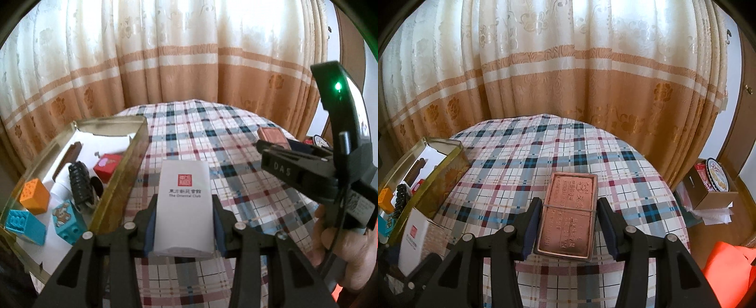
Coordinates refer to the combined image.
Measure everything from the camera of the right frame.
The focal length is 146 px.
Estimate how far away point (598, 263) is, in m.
0.113
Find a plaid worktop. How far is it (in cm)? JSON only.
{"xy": [519, 166], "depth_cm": 22.8}
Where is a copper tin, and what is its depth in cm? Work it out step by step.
Location: (568, 213)
Edge pixels: (542, 210), (595, 219)
Size in pixels = sqrt((595 - 542)^2 + (219 - 210)^2) = 54 px
Real size ≈ 4.0 cm
Distance from the camera = focal length * real size / size in pixels = 146 * 4.0 / 54 = 10.8 cm
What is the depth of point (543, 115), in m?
0.349
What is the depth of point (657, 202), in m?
0.155
